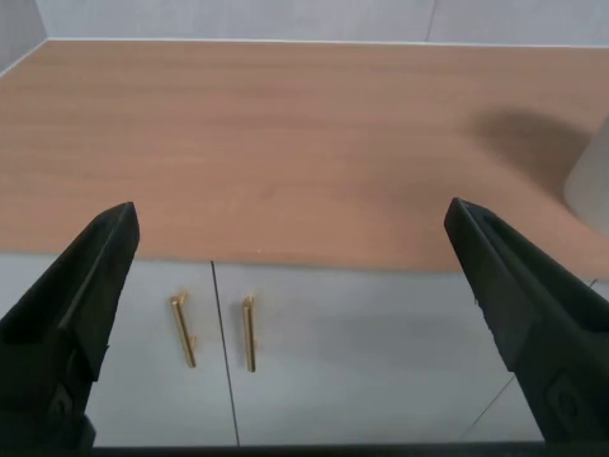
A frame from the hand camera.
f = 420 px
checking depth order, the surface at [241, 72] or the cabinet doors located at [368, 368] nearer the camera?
The cabinet doors located at [368, 368].
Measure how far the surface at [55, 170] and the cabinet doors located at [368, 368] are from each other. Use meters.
0.501 meters.
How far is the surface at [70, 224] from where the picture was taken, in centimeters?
41.8 centimeters.
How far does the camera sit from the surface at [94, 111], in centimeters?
60.1 centimeters.
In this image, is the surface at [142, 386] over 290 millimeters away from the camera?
Yes.
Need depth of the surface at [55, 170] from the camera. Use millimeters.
485 millimeters.
